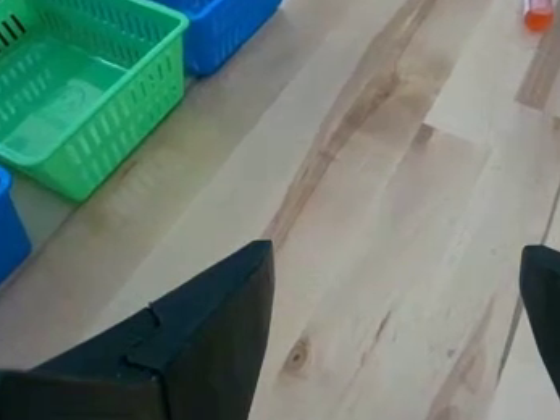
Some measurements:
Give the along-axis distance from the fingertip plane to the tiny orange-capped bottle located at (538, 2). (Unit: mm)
The tiny orange-capped bottle located at (538, 2): 284 mm.
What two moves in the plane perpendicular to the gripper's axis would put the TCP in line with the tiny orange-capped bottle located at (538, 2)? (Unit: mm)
Move 118 mm to the right and 43 mm up.
